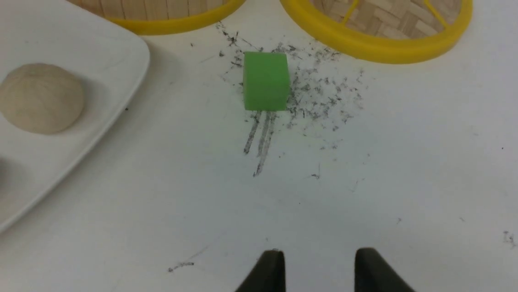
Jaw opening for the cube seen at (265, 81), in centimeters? approx. 4 centimeters
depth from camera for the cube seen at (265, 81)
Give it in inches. approx. 13 inches
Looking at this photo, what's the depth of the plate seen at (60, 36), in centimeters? approx. 35 centimeters
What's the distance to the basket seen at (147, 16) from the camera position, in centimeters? approx. 36 centimeters
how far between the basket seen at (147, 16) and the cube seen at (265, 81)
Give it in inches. approx. 5 inches
